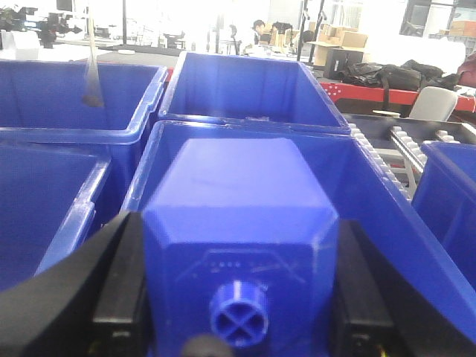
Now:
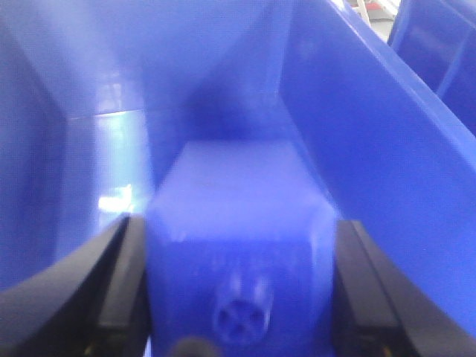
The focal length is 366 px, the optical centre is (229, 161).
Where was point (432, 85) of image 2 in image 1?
[441, 234]
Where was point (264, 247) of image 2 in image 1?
moved
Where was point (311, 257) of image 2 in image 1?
moved
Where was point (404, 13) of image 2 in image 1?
[424, 183]
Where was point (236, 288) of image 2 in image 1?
moved
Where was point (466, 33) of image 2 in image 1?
[462, 201]
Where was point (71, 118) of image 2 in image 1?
hidden
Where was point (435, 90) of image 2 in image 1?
[443, 238]
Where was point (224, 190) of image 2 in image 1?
moved
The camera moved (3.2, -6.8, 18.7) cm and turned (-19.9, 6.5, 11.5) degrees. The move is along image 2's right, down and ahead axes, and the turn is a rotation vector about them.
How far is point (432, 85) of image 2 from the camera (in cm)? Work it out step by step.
Same point in image 1: (441, 234)
Lens distortion: small
Corrected for the turn = (441, 234) rotated by (19.9, -6.5, -11.5) degrees = (388, 68)
Shift in x = 388 - 432 = -44 px
Pixels from centre = 388 - 229 = 159 px
Depth = (focal length × move right - pixels from centre × move ahead) / shift = (366 × 3.2 - 159 × 18.7) / (-44) = (1171.2 - 2973.3) / (-44) = -1802.1 / (-44) = 41.0 cm
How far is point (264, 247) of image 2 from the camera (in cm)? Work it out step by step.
Same point in image 1: it moved, so can't triangulate
Depth by eye ≈ 7.9 cm
